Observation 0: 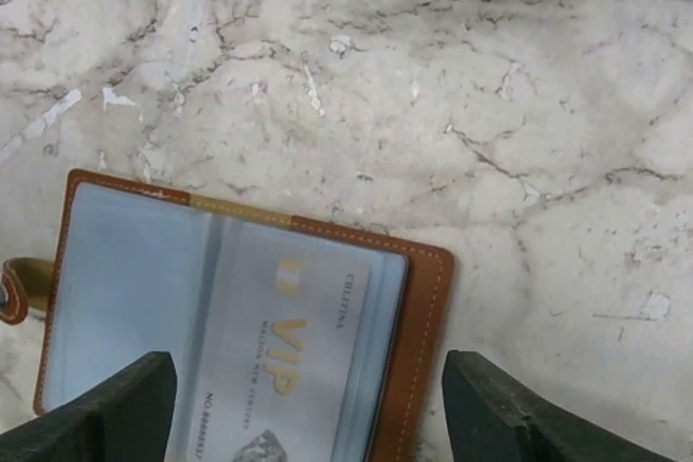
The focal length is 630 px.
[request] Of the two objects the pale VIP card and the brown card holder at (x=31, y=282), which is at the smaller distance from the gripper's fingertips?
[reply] pale VIP card
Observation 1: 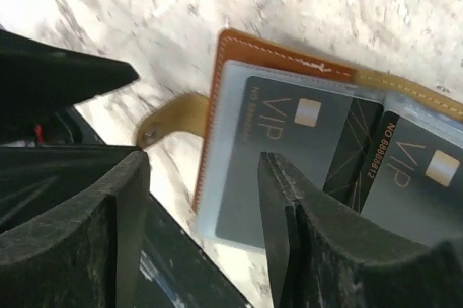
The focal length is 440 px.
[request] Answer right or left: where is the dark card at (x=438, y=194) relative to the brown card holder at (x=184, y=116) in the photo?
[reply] right
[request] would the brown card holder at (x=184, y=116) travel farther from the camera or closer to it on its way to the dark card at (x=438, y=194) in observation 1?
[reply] closer
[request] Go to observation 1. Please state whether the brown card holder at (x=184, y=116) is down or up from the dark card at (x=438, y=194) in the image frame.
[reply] up
